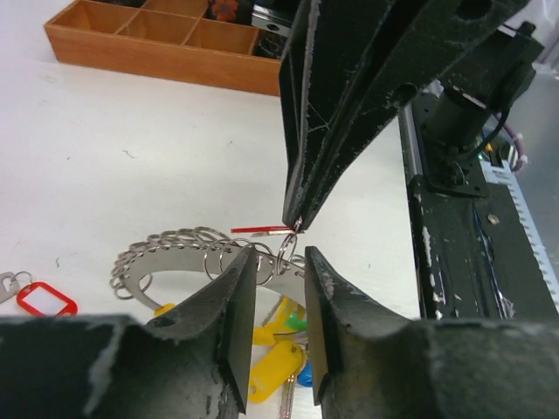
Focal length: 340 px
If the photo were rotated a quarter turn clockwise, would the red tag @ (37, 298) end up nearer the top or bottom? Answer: top
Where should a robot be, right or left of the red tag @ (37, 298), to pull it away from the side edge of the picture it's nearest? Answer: right
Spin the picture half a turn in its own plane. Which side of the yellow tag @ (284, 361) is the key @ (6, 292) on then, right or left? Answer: right
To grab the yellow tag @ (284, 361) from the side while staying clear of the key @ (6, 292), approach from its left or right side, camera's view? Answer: right
